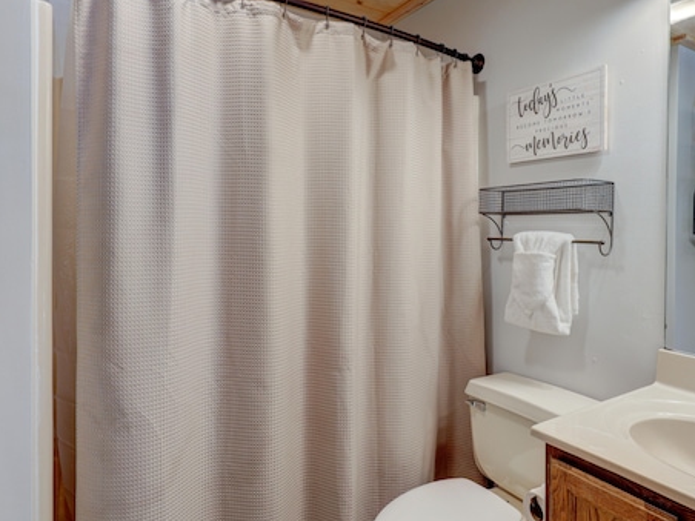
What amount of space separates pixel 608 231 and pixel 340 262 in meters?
0.87

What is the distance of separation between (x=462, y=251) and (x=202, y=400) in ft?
3.51

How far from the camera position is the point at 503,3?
167 cm

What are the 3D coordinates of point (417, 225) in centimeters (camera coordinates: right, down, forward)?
(27, -14, 166)

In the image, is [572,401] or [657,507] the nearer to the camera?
[657,507]

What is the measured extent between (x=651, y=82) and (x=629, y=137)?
164 millimetres

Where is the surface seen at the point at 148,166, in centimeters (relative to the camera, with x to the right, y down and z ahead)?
(-54, -26, 125)

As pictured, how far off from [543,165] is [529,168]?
2.4 inches

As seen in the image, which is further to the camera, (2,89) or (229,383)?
(229,383)

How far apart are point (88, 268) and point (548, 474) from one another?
49.0 inches

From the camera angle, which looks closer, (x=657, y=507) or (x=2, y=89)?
(x=657, y=507)

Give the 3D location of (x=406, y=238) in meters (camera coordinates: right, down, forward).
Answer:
(0.22, -0.08, 1.61)

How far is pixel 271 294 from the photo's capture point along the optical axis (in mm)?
1383

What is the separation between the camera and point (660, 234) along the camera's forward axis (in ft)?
4.01

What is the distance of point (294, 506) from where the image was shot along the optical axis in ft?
4.93

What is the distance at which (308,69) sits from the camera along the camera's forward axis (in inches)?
57.6

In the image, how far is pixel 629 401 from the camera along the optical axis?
112 centimetres

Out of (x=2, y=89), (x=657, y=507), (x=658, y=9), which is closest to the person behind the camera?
(x=657, y=507)

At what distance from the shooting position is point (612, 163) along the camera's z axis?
1.32 meters

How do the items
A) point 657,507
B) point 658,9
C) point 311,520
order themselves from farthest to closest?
point 311,520 → point 658,9 → point 657,507

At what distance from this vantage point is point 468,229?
5.80 feet

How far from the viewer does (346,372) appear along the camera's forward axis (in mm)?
1488

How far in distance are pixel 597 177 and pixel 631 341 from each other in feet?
1.73
